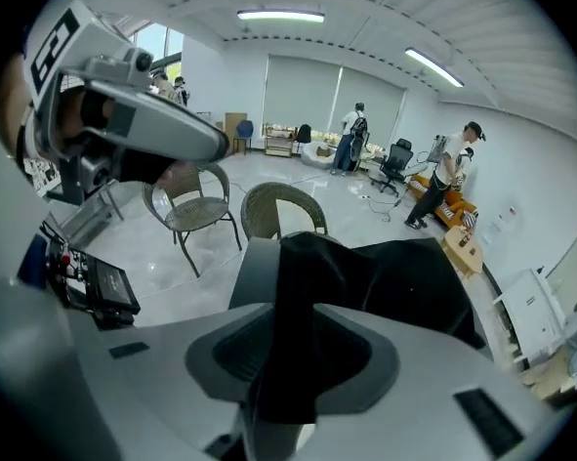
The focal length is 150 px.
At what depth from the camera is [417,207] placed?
1837 millimetres

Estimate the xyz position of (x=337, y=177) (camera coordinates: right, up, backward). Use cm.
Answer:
(102.7, 112.7, -290.7)

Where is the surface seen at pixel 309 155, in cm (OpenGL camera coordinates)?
(49.7, 174.8, -319.2)

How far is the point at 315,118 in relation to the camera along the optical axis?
3.279 m

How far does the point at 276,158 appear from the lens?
3375mm

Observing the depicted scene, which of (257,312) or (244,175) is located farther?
(244,175)

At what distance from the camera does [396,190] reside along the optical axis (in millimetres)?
2908

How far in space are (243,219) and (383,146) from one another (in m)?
4.702

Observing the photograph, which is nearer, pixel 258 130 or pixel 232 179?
pixel 232 179

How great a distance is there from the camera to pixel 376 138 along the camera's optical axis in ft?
10.727

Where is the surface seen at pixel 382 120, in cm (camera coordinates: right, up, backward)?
(246.3, 292.1, -294.0)

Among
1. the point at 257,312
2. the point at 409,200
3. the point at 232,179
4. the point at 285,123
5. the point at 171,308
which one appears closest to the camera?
the point at 257,312

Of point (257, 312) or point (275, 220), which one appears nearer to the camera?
point (257, 312)

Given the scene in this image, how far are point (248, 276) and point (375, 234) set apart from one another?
71.53 inches

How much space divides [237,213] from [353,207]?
1.604 meters

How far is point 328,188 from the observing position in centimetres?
240.5

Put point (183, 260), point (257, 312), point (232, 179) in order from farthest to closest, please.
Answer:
1. point (232, 179)
2. point (183, 260)
3. point (257, 312)

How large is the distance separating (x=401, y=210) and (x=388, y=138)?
2.510m

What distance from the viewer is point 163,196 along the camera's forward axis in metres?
1.681

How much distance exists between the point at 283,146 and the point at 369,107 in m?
2.482

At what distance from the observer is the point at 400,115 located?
2.682 meters

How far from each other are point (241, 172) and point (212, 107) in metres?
2.494

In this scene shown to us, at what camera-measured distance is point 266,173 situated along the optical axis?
2588 mm
